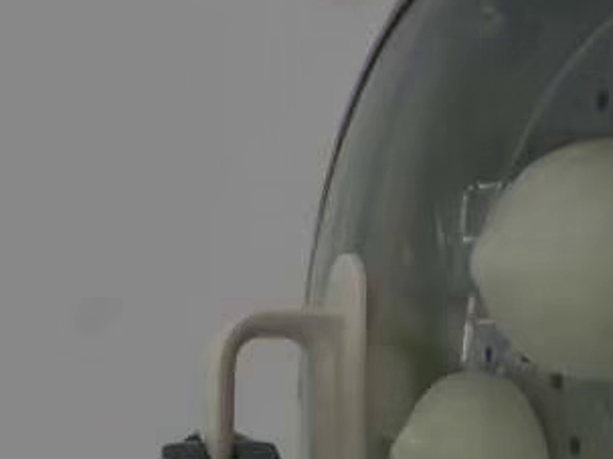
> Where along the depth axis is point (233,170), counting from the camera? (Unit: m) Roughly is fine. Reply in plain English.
Along the camera's viewing axis, point (233,170) is 0.55 metres out.
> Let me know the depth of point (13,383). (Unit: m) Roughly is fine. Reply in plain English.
The range from the camera to point (13,383) is 0.48 metres.
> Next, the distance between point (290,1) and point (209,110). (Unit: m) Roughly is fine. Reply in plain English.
The straight-line distance between point (290,1) and point (209,110) is 0.12 metres.
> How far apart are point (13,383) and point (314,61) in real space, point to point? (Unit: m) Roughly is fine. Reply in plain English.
Straight-line distance, point (13,383) to point (314,61): 0.36 metres.
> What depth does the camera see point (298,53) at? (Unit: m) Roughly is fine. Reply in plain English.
From where the picture was taken, point (298,53) is about 0.57 metres away.
